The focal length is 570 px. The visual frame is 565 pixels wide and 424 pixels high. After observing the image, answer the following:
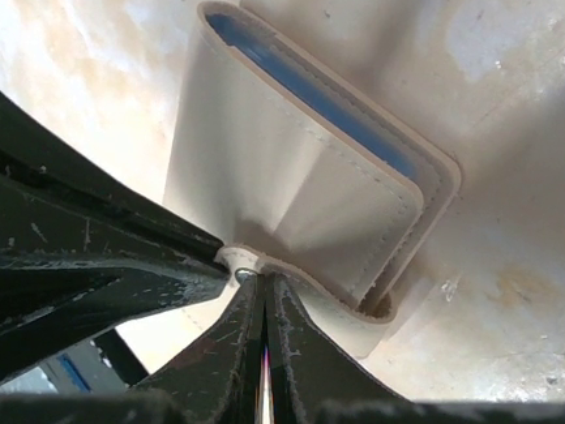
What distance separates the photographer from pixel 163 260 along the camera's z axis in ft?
0.43

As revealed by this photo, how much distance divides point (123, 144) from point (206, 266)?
0.306 ft

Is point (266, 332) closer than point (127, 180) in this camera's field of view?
Yes

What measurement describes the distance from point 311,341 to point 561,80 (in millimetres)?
65

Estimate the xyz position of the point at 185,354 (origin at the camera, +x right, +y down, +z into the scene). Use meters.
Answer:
(-0.016, 0.023, 0.093)

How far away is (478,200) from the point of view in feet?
0.40

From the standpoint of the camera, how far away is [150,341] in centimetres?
27.9

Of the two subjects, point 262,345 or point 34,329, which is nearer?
point 262,345

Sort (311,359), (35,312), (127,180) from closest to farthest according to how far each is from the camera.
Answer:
(311,359) → (35,312) → (127,180)

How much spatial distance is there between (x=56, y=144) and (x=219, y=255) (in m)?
0.05

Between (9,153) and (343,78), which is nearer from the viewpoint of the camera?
(9,153)

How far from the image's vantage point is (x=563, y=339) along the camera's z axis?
12.2 cm

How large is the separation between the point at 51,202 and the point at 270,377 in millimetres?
53

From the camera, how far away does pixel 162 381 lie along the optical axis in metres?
0.08

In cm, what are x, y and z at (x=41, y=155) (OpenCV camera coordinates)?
(-4.7, -1.1, 10.8)

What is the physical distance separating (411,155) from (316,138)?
0.02 m

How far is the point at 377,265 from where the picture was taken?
131 millimetres

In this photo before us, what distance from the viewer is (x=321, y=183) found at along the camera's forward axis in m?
0.13

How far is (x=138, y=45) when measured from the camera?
18.4 centimetres

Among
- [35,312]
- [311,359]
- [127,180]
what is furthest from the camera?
[127,180]

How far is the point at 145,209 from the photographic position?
131 mm

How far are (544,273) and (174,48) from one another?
12.1 cm

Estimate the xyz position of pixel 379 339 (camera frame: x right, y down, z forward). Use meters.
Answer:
(0.026, 0.034, 0.151)
